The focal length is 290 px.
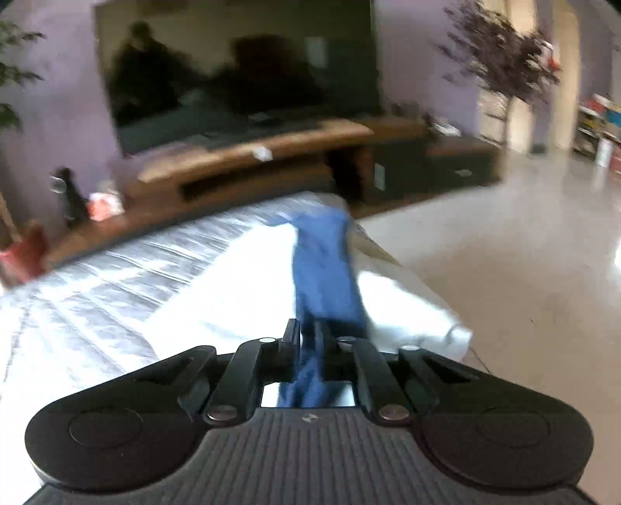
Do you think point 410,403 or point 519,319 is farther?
point 519,319

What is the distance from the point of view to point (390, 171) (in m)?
1.119

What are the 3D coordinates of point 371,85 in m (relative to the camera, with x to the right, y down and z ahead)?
(0.255, -0.720, 1.030)

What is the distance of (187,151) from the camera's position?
92.2 cm

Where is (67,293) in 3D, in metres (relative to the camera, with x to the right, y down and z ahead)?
(-0.420, 0.060, 0.369)

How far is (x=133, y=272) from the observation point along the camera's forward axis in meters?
0.404

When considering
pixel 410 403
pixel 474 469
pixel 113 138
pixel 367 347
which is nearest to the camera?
pixel 474 469

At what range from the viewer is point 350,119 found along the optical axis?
1.094 meters

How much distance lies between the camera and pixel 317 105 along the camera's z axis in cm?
101.1

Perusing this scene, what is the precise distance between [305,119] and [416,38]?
0.871 meters

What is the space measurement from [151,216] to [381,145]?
87.4cm

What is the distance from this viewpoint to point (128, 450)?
0.039 m

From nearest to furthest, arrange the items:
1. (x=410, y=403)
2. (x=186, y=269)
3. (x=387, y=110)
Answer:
(x=410, y=403) < (x=186, y=269) < (x=387, y=110)

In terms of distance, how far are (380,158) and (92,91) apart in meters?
1.246

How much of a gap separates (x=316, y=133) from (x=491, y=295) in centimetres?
83.3

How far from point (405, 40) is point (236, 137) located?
105.3cm

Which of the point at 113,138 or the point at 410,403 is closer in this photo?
the point at 410,403

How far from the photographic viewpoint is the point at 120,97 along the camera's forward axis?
27.36 inches

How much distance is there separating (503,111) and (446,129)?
400mm

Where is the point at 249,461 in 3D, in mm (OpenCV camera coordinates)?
(-11, 37, 43)

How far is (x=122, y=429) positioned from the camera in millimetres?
43

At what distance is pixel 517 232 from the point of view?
1.118m

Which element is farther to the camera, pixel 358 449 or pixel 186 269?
pixel 186 269
